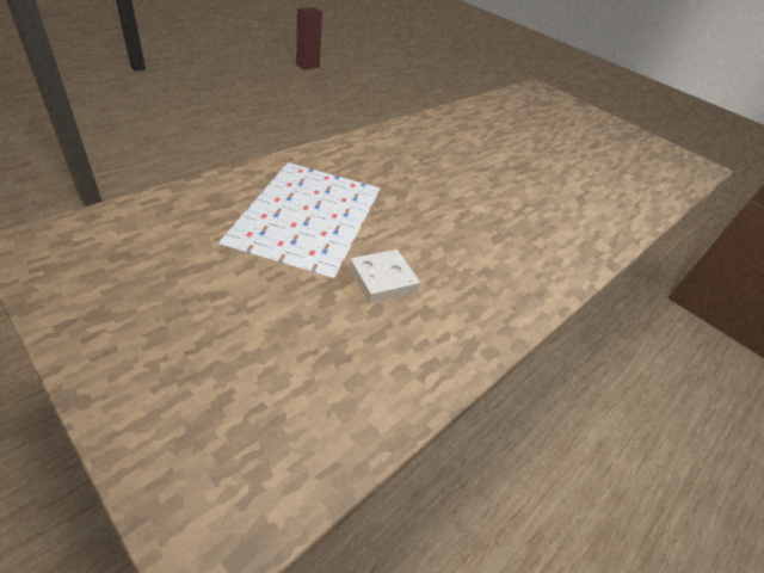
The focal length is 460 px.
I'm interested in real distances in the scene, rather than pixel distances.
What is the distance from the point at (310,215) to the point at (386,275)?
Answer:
221 mm.
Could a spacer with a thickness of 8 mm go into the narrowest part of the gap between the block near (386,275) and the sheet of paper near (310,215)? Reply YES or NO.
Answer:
YES.
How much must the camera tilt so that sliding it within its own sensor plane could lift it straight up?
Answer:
44 deg.
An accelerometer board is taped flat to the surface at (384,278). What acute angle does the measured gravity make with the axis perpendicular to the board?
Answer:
1 deg.
